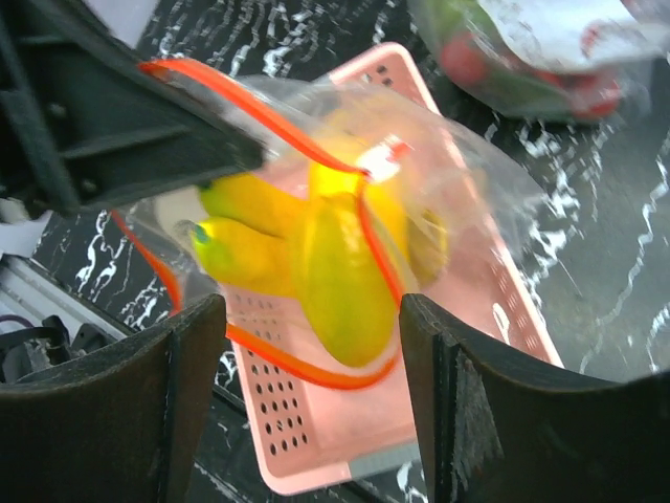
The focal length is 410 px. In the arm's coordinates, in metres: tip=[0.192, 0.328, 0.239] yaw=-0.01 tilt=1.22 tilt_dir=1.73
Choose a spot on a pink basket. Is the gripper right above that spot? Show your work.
Pink basket: pixel (319, 437)
Going straight down, the gripper lands at: (371, 324)
Error right in the image ≈ -0.099 m
Error up in the image ≈ -0.073 m
Image right, in the arm's axes = (cos(yaw), sin(yaw)) = (cos(-0.01), sin(-0.01)) = (1.000, -0.010)
Image up, in the arm's axes = (-sin(yaw), cos(yaw)) = (0.010, 1.000)
Move = error right × image right + error up × image up = -0.099 × (1.000, -0.010) + (-0.073) × (0.010, 1.000) = (-0.100, -0.072) m
Target = tip + move = (0.192, 0.328) + (-0.100, -0.072) = (0.092, 0.256) m
Length of the move = √((-0.100)² + (-0.072)²) = 0.123 m
Lined up (within 0.02 m)? 0.123 ≥ 0.02, so no
